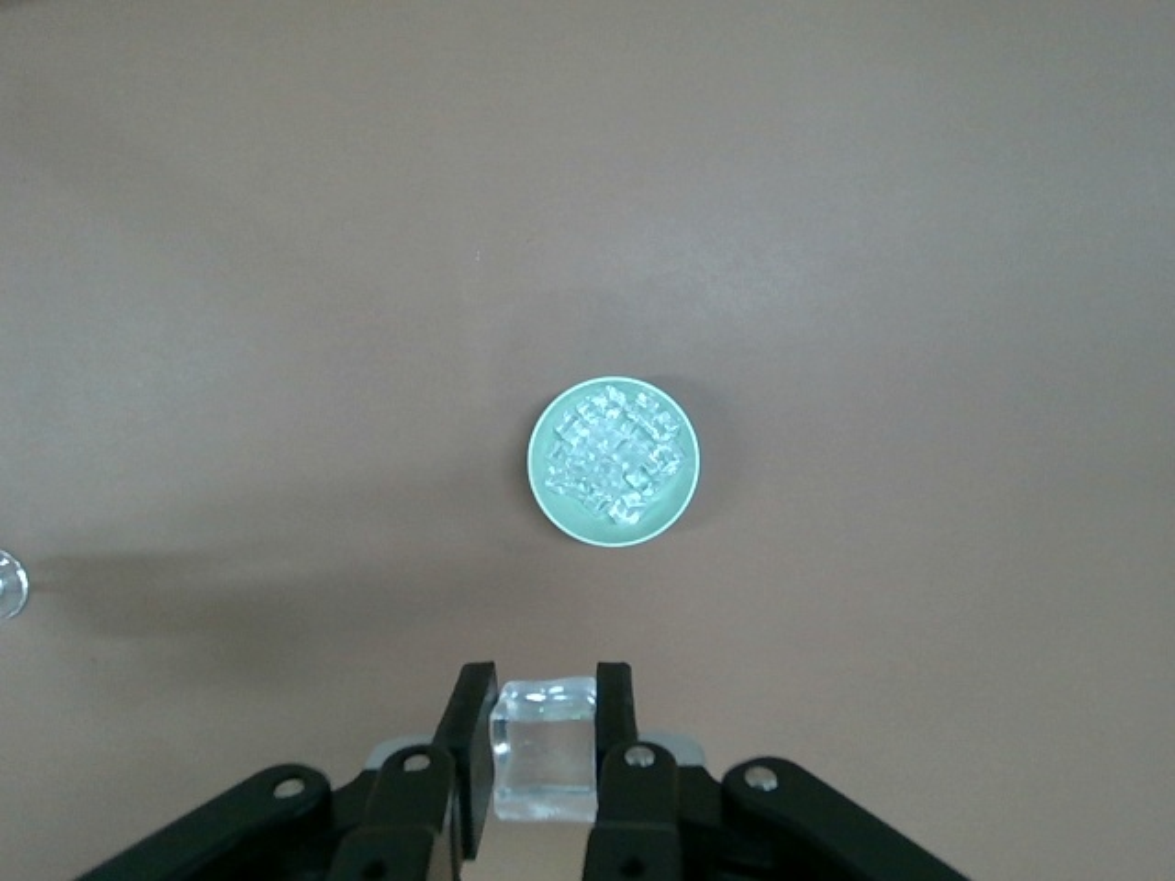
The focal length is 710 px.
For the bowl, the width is fourteen centimetres.
